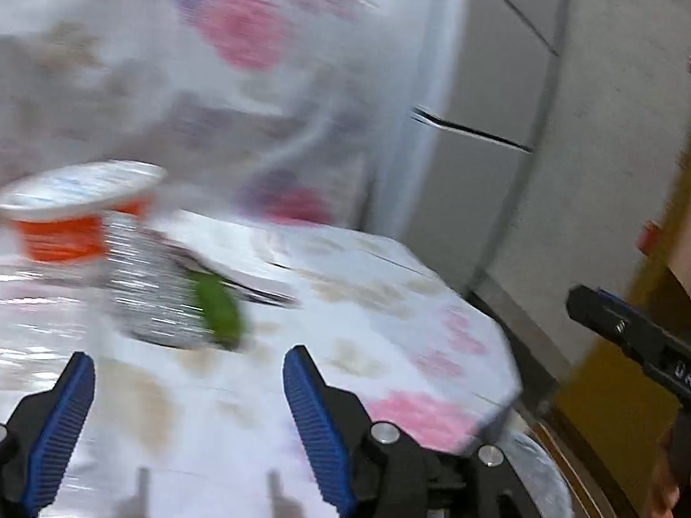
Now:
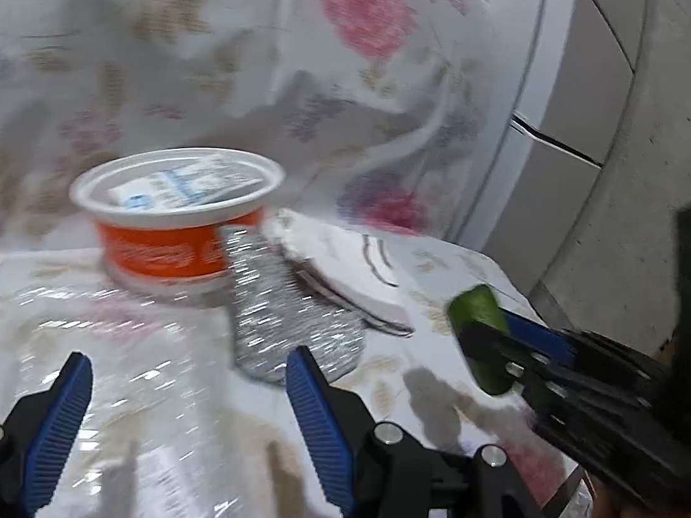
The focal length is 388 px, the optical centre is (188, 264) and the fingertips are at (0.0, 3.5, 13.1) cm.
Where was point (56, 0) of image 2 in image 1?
out of view
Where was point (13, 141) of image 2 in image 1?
out of view
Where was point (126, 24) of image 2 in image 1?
[36, 65]
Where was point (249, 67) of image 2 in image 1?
[139, 91]
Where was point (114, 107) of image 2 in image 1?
[30, 133]
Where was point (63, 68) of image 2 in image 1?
out of view
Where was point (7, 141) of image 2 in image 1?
out of view
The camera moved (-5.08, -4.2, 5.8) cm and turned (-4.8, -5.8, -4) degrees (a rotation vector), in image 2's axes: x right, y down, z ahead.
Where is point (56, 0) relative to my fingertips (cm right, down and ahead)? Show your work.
Same point in image 1: out of view, so can't triangulate
Depth by eye ≈ 21.7 cm
Right of the camera ≈ -9.4 cm
Down from the camera ≈ -18.8 cm
Offset = (right, down, depth) - fingertips = (-9.4, -18.8, 21.7) - (0.0, 3.5, 13.1) = (-9.4, -22.3, 8.6) cm
Between the fingers? no
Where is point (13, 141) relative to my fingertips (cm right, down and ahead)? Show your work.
Same point in image 1: out of view, so can't triangulate
Depth by eye ≈ 27.0 cm
Right of the camera ≈ -13.6 cm
Down from the camera ≈ -9.6 cm
Offset = (right, down, depth) - fingertips = (-13.6, -9.6, 27.0) - (0.0, 3.5, 13.1) = (-13.6, -13.1, 13.9) cm
Between the fingers? no
